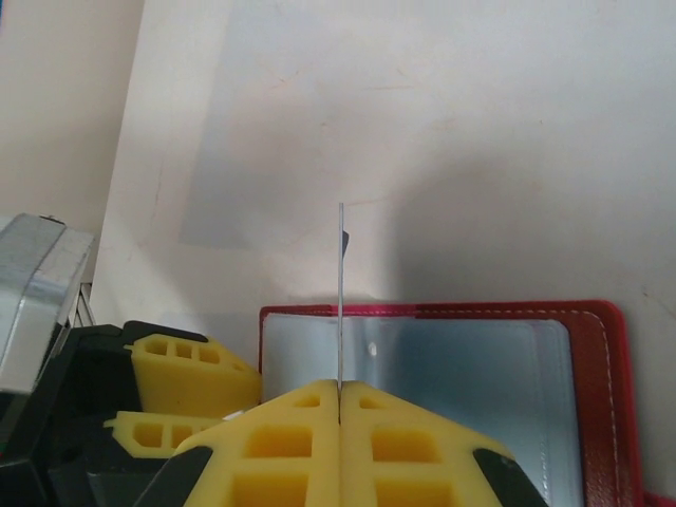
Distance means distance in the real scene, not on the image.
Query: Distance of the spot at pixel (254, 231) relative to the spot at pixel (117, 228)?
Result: 0.318 m
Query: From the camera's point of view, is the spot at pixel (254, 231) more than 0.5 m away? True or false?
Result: False
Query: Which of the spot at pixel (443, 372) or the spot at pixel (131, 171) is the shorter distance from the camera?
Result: The spot at pixel (443, 372)
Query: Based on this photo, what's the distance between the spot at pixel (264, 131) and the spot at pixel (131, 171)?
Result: 0.283 m
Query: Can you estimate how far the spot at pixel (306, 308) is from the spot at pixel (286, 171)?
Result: 0.073 m
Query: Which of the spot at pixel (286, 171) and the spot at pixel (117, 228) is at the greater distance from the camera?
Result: The spot at pixel (117, 228)
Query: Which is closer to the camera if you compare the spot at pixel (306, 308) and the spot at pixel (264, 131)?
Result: The spot at pixel (306, 308)
